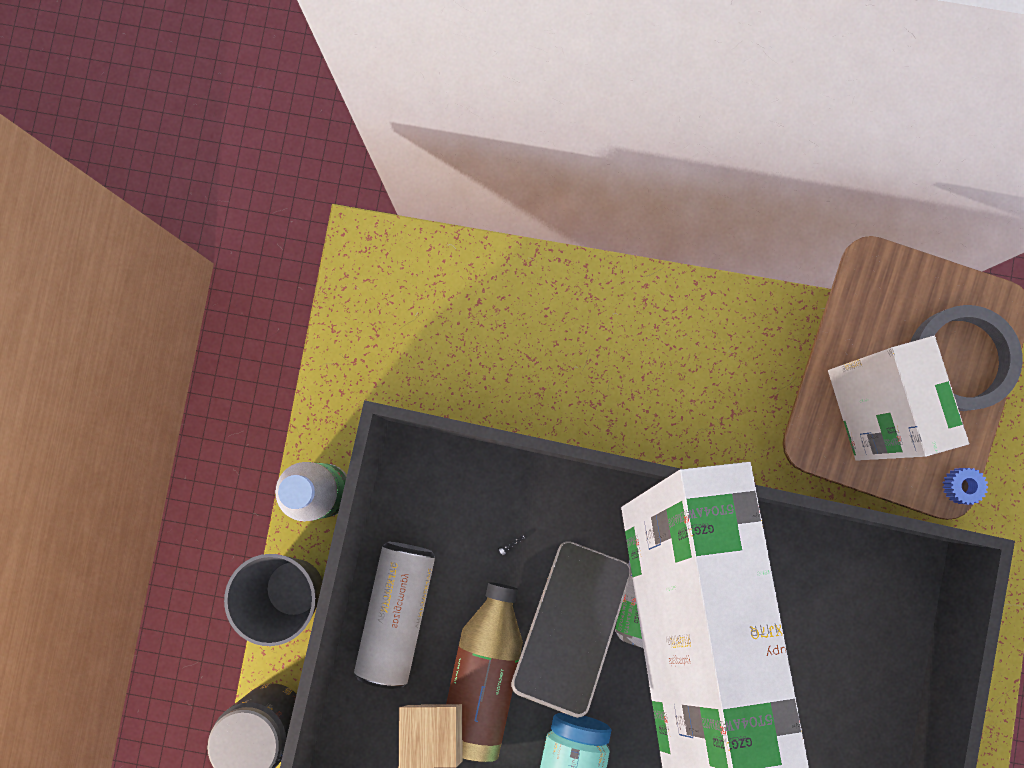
range to the block at (430,736)	935 millimetres.
depth reading for the surface at (807,735)	1039 millimetres.
the jar at (253,729) distance to camera	934 millimetres.
the phone at (572,629) camera depth	943 millimetres.
